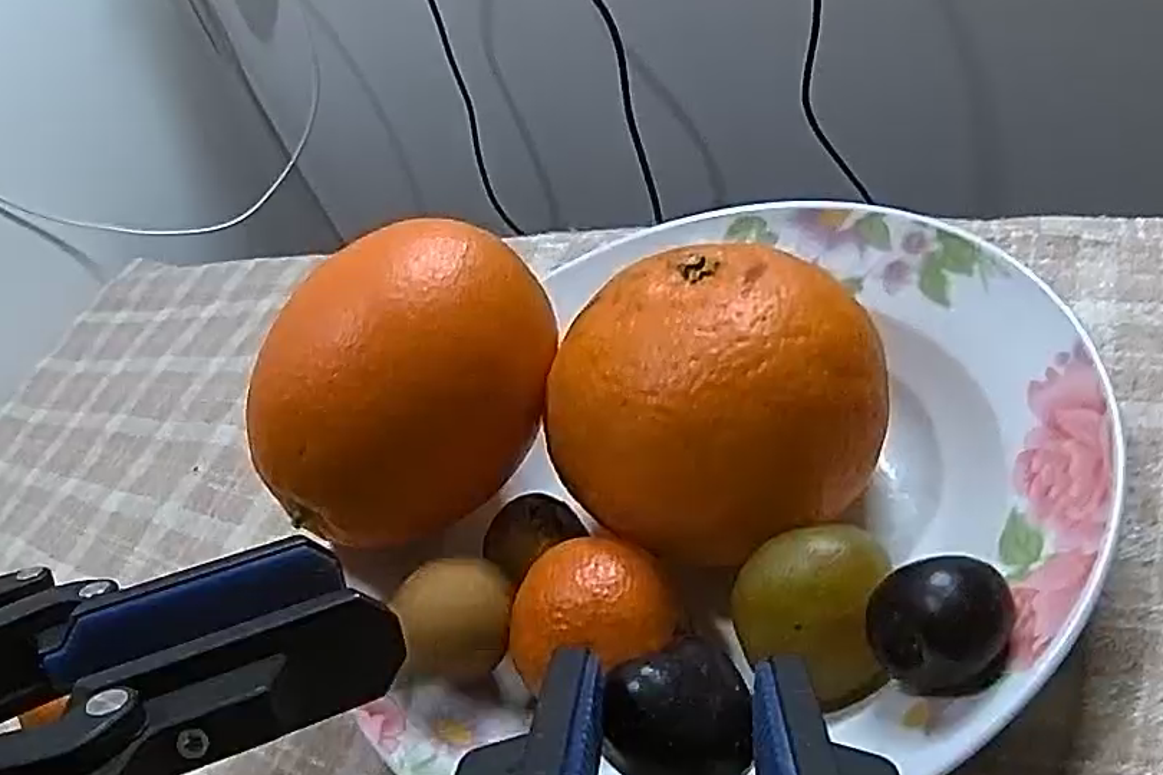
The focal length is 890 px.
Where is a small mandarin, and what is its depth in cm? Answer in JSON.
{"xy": [595, 612], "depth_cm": 16.0}
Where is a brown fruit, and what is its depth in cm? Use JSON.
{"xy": [451, 619], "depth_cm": 17.1}
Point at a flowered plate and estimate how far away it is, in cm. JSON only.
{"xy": [1021, 353], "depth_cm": 18.5}
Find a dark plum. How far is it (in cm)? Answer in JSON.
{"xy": [942, 626], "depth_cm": 13.3}
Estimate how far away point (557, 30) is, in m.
0.465
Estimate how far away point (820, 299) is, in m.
0.172
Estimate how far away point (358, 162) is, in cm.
60.0
